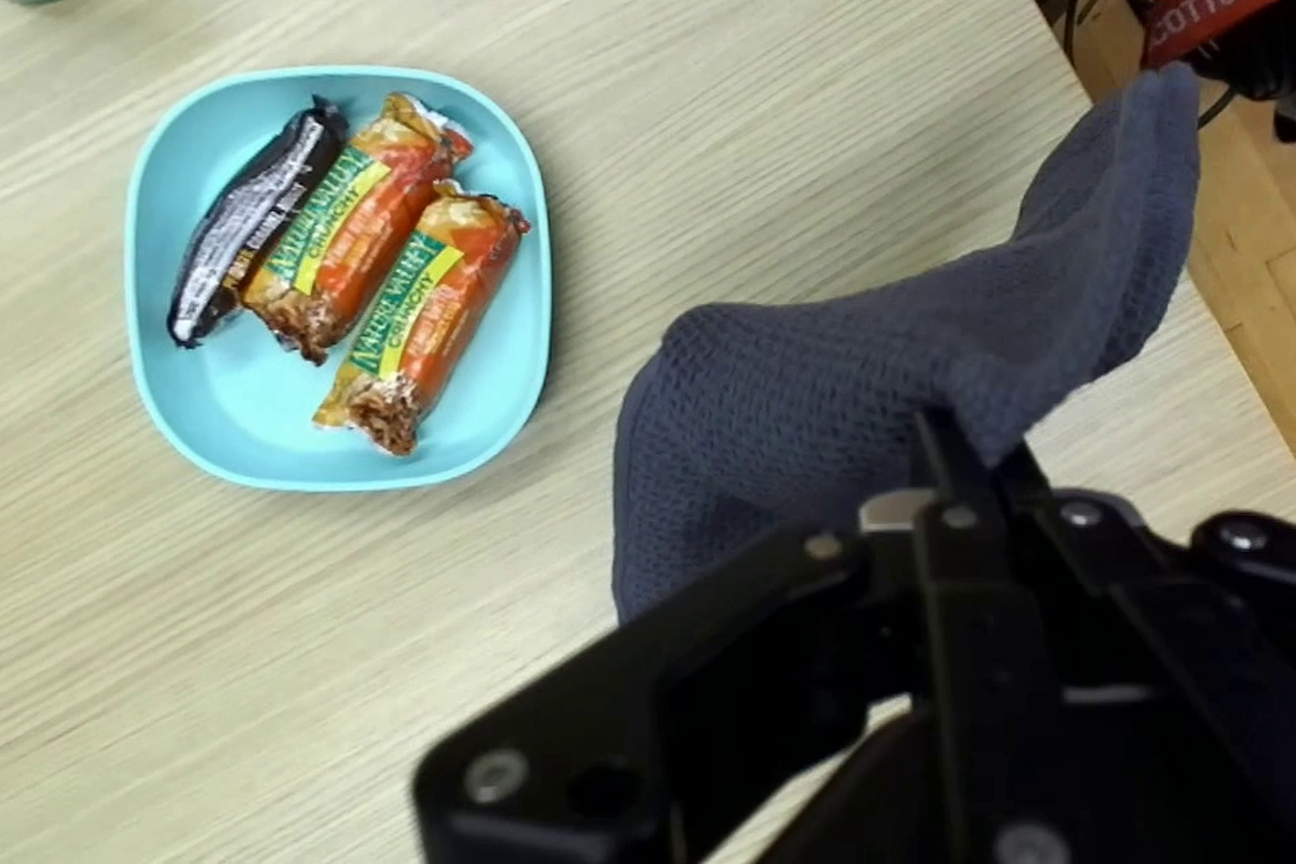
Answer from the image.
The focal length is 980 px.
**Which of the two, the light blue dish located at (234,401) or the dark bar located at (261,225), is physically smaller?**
dark bar

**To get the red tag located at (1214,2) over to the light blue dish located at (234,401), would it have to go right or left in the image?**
left

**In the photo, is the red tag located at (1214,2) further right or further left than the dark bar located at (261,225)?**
right

